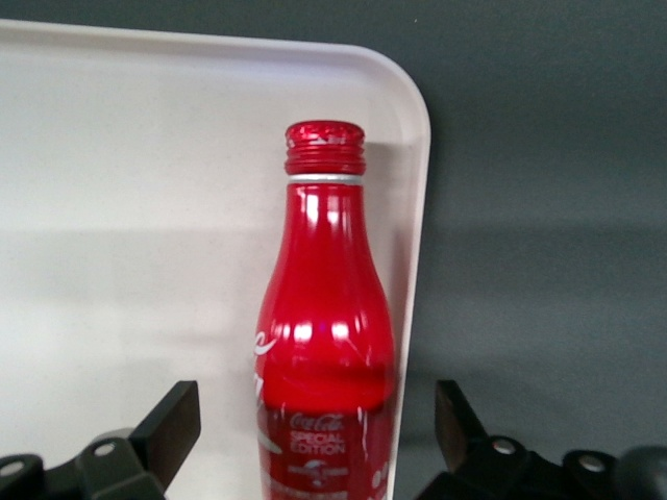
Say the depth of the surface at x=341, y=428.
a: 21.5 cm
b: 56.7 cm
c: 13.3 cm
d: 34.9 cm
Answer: c
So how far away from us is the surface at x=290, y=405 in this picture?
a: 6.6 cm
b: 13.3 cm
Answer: b
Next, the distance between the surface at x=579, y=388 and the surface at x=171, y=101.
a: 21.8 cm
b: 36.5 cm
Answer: a
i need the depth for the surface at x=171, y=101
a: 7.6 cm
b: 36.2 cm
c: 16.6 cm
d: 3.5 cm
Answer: c
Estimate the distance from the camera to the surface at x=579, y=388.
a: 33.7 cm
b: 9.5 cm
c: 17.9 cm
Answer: c
